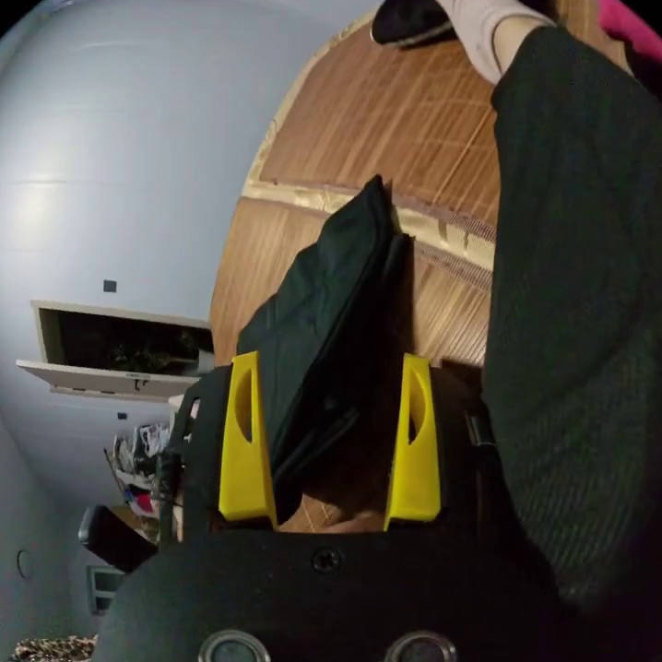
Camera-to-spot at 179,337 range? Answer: 373.3cm.
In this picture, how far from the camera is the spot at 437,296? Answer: 25.2cm.
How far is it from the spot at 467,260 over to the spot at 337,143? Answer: 46.3cm.
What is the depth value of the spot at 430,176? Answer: 27.8cm.
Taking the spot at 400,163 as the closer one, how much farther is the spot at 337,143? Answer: 17.9cm.
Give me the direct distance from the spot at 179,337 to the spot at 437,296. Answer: 431.3cm.
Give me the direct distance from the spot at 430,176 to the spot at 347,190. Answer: 19.4cm.
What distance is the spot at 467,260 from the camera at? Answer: 22.6cm.
